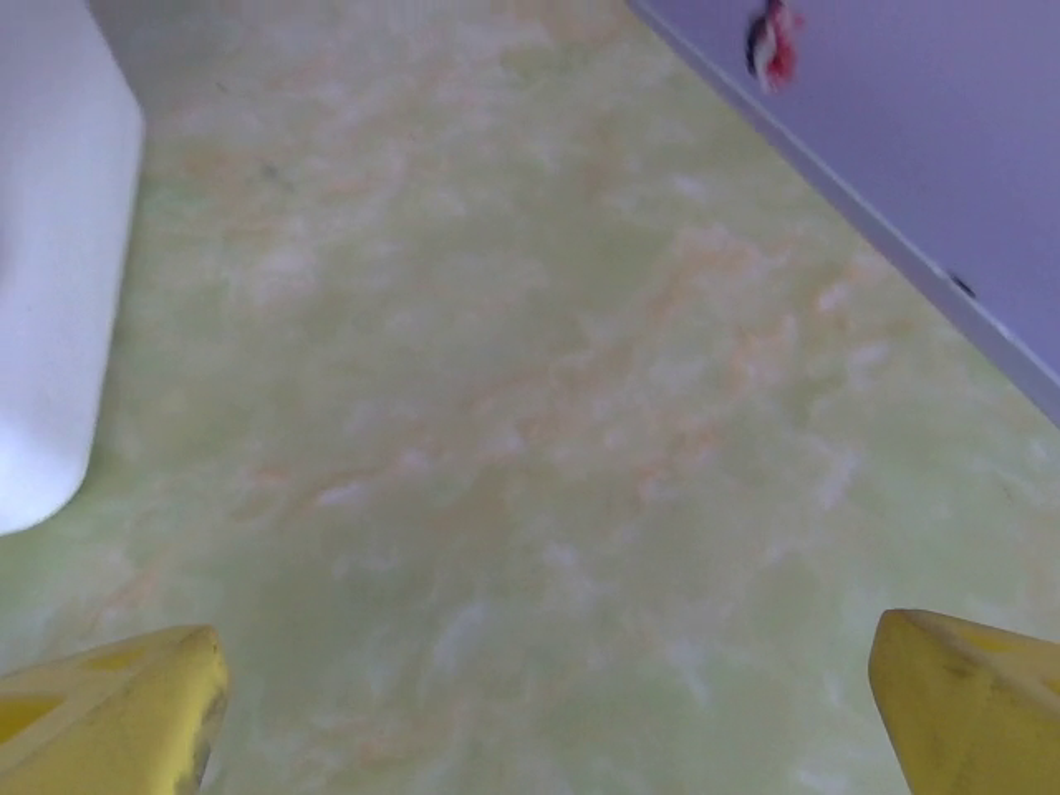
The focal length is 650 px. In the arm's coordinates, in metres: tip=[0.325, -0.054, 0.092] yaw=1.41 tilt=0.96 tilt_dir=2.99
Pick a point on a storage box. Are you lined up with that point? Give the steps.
Storage box: at (48, 298)
Where the gripper would land if lowered vertically: (551, 703)
Gap right in the picture ≈ -0.137 m
Gap up in the picture ≈ 0.100 m
Picture right, in the arm's axes = (cos(yaw), sin(yaw)) = (cos(1.41), sin(1.41)) = (0.160, 0.987)
Picture up, in the arm's axes = (-sin(yaw), cos(yaw)) = (-0.987, 0.160)
Move = gap right · picture right + gap up · picture up = -0.137 · (0.160, 0.987) + 0.100 · (-0.987, 0.160) = (-0.121, -0.119) m
Target = tip + move = (0.325, -0.054) + (-0.121, -0.119) = (0.204, -0.173) m
Distance to move = √((-0.121)² + (-0.119)²) = 0.170 m
Lined up (within 0.02 m)? 0.170 ≥ 0.02, so no
